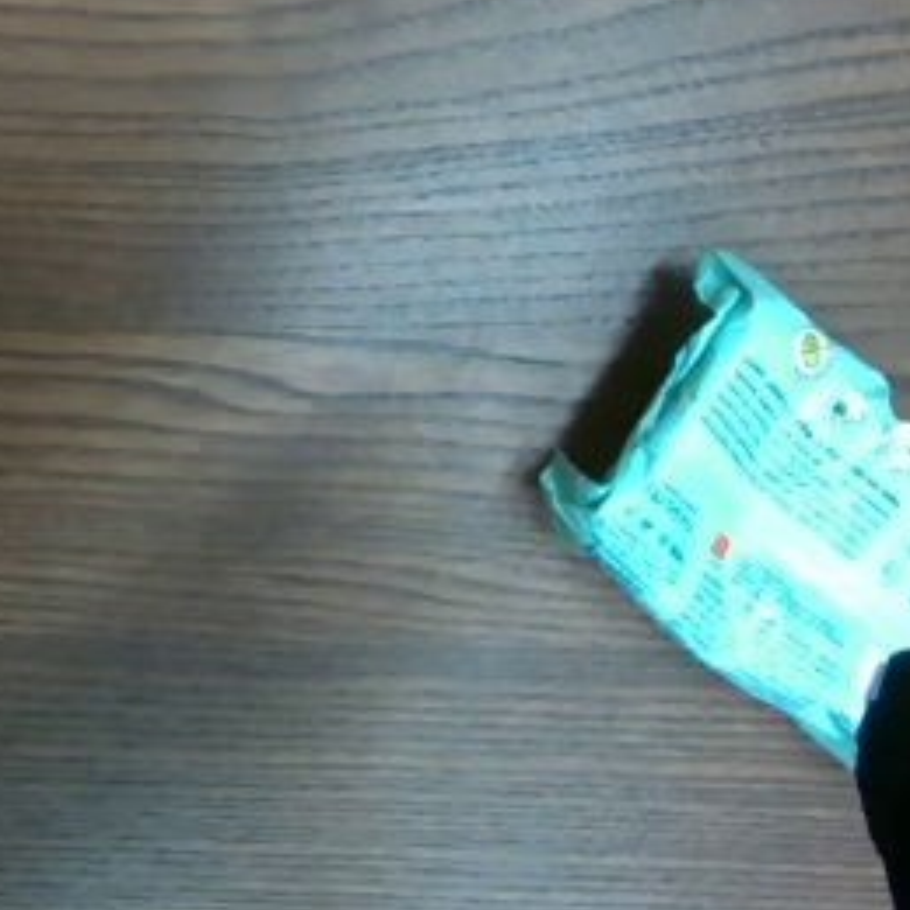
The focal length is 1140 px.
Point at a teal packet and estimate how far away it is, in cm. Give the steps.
Location: (813, 537)
Opposite edges: (710, 663), (899, 420)
Apparent size = sqrt((899 - 710)**2 + (663 - 420)**2) = 308 px
Real size ~ 6.8 cm
Depth = focal length * real size / apparent size = 1140 * 6.8 / 308 = 25.2 cm
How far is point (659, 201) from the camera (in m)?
0.272
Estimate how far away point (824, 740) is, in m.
0.255
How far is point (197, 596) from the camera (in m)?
0.267
